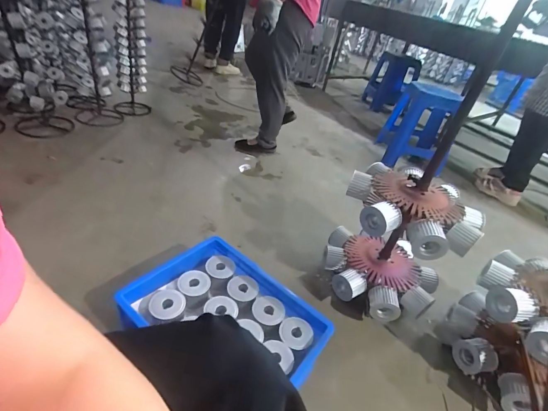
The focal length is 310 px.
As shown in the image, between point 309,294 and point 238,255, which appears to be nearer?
point 238,255

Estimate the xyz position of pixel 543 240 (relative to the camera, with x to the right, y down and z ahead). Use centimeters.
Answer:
(110.4, 14.3, 125.3)

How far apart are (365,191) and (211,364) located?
0.655m

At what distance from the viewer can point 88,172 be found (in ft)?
3.941

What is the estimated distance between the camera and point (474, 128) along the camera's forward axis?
2.223 m

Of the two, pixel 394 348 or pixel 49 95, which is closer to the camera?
pixel 394 348

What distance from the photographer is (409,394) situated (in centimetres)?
73.2

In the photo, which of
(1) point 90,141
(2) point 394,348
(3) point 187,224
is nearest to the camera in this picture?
(2) point 394,348

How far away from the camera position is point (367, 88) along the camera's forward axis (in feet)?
8.783

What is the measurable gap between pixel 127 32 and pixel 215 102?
69.7 centimetres

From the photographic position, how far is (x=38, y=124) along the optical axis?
52.97 inches

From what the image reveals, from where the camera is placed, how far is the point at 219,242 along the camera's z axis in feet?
2.782

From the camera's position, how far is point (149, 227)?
1.113 meters

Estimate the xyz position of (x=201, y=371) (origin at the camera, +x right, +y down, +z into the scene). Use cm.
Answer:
(-6.2, 14.3, 26.3)

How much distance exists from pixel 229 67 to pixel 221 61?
0.082 m

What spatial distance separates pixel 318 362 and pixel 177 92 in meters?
2.044

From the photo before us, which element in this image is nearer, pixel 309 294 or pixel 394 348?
pixel 394 348

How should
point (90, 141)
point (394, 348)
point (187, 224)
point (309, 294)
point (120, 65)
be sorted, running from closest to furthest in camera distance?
point (394, 348), point (309, 294), point (187, 224), point (90, 141), point (120, 65)

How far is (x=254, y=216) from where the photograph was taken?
1243 mm

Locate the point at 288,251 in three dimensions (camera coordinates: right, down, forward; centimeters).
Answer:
(4.9, 15.5, 103.8)

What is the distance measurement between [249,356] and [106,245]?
3.061 ft

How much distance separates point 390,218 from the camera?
719 millimetres

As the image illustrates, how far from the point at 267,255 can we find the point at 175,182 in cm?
55.0
